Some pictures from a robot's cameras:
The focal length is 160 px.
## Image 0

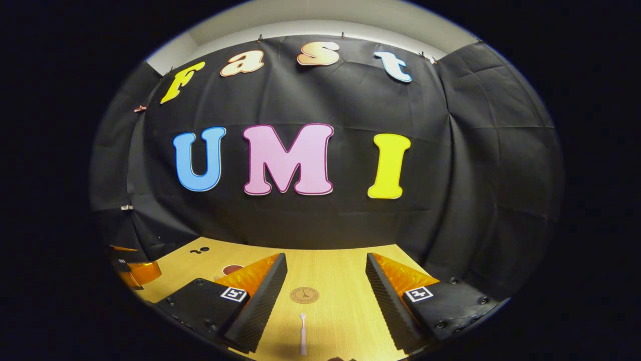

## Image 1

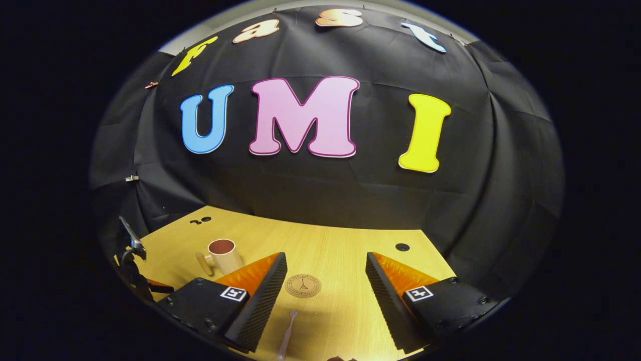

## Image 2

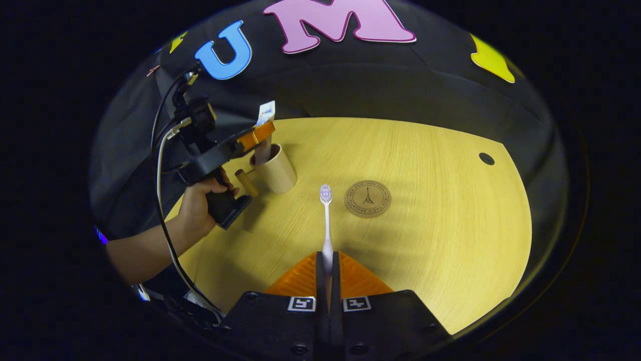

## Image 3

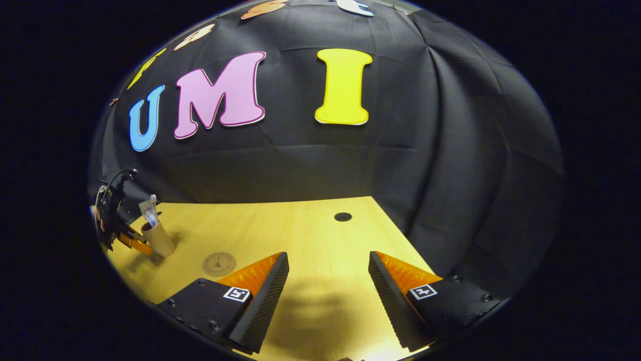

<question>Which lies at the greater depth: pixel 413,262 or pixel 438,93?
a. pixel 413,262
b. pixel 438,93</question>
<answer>b</answer>
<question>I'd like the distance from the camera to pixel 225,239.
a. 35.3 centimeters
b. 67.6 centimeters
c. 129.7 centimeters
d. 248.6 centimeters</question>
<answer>a</answer>
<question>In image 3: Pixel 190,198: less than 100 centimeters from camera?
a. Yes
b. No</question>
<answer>a</answer>
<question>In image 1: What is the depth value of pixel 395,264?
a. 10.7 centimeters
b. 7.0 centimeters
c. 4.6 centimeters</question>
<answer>a</answer>
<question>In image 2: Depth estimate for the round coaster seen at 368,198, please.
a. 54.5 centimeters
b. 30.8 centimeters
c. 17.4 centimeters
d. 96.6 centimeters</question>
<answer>b</answer>
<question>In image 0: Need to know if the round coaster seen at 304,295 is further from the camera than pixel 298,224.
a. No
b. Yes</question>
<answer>a</answer>
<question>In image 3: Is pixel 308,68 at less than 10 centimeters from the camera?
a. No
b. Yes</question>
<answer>a</answer>
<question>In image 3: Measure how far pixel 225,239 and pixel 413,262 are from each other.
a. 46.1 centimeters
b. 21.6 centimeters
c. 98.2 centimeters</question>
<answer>a</answer>
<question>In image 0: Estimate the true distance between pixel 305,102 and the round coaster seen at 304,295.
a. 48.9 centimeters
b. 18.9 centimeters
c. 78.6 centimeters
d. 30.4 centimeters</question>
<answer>c</answer>
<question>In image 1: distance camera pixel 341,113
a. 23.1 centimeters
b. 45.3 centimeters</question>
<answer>b</answer>
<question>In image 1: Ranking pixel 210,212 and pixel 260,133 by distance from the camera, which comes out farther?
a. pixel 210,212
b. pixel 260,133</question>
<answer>a</answer>
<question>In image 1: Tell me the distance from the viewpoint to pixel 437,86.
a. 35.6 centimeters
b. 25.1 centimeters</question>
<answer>a</answer>
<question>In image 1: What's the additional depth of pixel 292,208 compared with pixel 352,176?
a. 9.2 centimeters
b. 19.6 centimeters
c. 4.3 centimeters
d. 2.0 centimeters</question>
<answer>a</answer>
